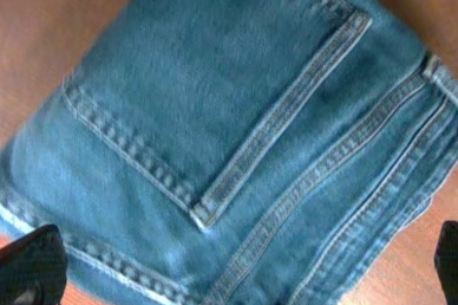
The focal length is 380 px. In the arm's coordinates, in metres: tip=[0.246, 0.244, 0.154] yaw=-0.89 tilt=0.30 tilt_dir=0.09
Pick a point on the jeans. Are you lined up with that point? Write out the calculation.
Jeans: at (248, 137)
Where the gripper would land: (215, 125)
Offset right in the picture: about 0.019 m
Offset up in the picture: about -0.007 m
Picture right, in the arm's axes = (cos(yaw), sin(yaw)) = (cos(-0.89), sin(-0.89)) = (0.629, -0.777)
Picture up, in the arm's axes = (-sin(yaw), cos(yaw)) = (0.777, 0.629)
Move = offset right * picture right + offset up * picture up = 0.019 * (0.629, -0.777) + (-0.007) * (0.777, 0.629) = (0.007, -0.019) m
Target = tip + move = (0.246, 0.244) + (0.007, -0.019) = (0.253, 0.225) m
Length of the move = sqrt(0.007^2 + (-0.019)^2) = 0.02025 m
Lined up (within 0.02 m)? 0.02025 >= 0.02, so no
